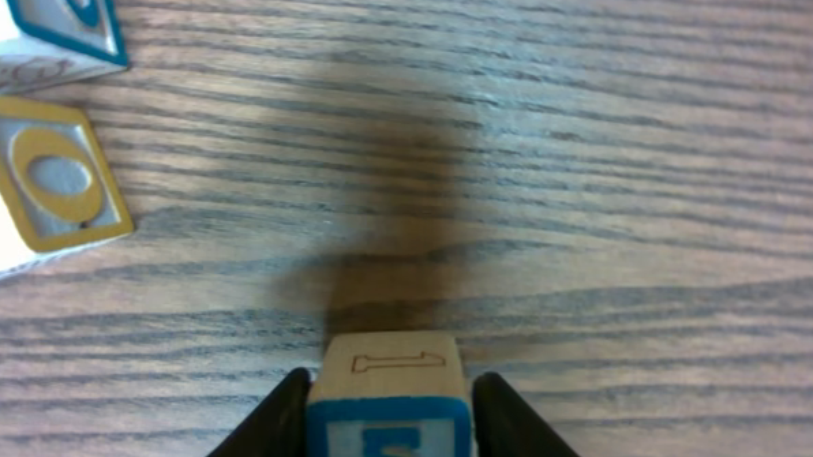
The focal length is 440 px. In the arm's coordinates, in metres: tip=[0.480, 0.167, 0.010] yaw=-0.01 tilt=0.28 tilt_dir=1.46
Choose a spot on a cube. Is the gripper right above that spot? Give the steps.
Cube: at (51, 210)
Spot straight below the gripper: (405, 394)
Gap right in the image: about -0.067 m
Gap up in the image: about 0.039 m
Image right, in the arm's axes = (cos(yaw), sin(yaw)) = (cos(-0.01), sin(-0.01)) = (1.000, -0.010)
Image up, in the arm's axes = (-sin(yaw), cos(yaw)) = (0.010, 1.000)
Move = gap right * image right + gap up * image up = -0.067 * (1.000, -0.010) + 0.039 * (0.010, 1.000) = (-0.067, 0.040) m
Goal = tip + move = (0.480, 0.167) + (-0.067, 0.040) = (0.413, 0.207) m
Length of the move = sqrt((-0.067)^2 + 0.040^2) = 0.078 m
Lined up (within 0.02 m)? 0.078 >= 0.02, so no
